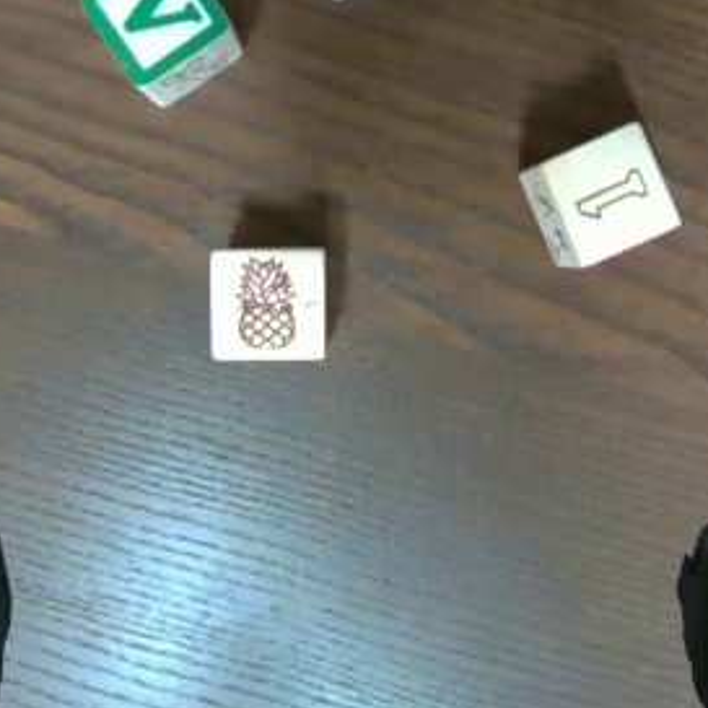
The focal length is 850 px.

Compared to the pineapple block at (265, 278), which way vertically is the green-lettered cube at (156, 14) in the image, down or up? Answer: up
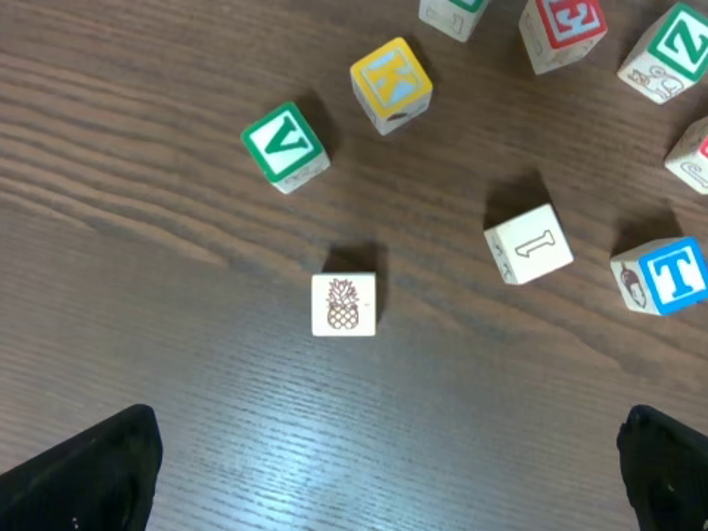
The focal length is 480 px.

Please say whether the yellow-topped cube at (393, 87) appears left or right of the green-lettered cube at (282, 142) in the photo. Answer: right
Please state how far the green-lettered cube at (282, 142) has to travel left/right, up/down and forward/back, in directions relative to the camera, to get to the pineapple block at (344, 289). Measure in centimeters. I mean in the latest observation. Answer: 3.0 to the right; 7.0 down; 0.0 back
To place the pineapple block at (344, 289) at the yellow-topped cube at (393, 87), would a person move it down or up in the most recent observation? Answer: up
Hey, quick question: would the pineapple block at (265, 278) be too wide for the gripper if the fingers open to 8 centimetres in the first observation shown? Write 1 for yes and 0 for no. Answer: 0
